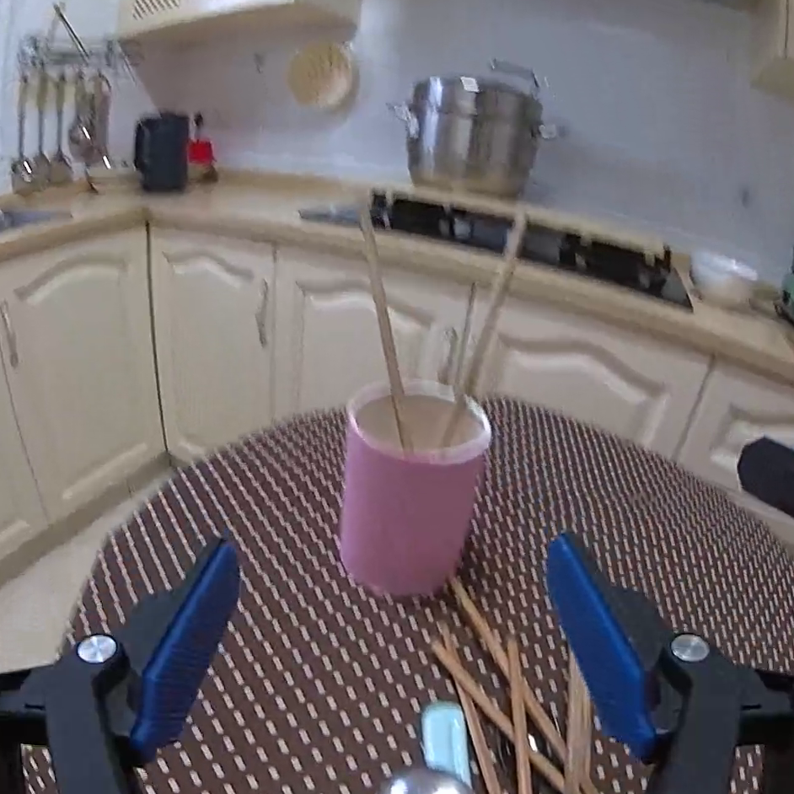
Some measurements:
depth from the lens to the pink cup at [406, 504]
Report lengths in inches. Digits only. 10.9
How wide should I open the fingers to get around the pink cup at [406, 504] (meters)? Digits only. 0.078
